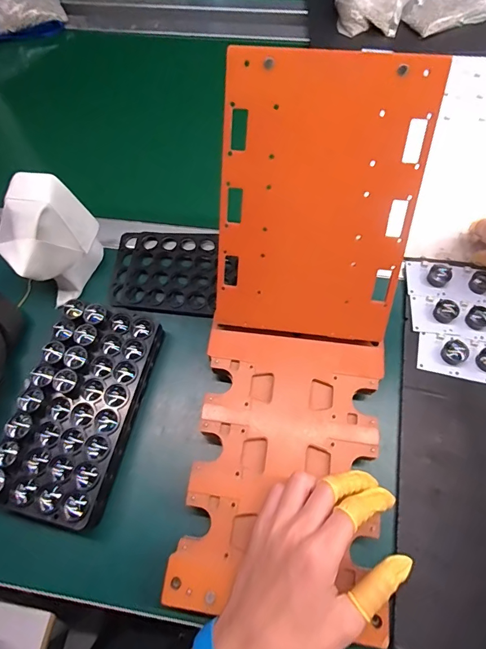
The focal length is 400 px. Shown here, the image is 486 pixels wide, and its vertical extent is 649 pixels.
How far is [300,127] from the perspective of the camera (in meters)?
0.308

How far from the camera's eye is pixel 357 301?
0.367 metres

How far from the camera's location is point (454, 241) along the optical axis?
475 mm

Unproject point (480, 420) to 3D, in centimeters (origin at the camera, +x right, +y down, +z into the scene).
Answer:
(22.8, 9.0, 39.7)

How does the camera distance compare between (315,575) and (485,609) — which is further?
(485,609)

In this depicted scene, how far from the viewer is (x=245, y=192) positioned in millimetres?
332

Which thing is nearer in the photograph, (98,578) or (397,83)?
(397,83)

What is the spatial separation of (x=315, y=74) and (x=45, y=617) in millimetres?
687

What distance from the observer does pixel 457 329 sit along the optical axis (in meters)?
0.427

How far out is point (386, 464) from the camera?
1.269 feet

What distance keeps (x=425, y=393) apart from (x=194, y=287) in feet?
0.871

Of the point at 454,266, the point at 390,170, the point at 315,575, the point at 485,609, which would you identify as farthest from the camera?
the point at 454,266

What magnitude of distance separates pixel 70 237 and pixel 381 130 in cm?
31.0

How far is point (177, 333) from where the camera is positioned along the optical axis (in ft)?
1.448

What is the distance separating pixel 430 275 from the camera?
44.7cm

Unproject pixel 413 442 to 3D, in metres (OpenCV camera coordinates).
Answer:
(0.160, 0.109, 0.388)

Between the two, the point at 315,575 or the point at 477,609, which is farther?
the point at 477,609

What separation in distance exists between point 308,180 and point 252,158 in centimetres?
4.9

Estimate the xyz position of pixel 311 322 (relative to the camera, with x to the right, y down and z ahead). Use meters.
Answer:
(0.065, -0.003, 0.383)

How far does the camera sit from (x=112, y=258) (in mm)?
476

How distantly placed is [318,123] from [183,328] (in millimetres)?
245

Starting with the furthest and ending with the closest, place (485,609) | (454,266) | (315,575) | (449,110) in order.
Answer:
(449,110) > (454,266) > (485,609) > (315,575)

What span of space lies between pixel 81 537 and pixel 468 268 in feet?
1.573
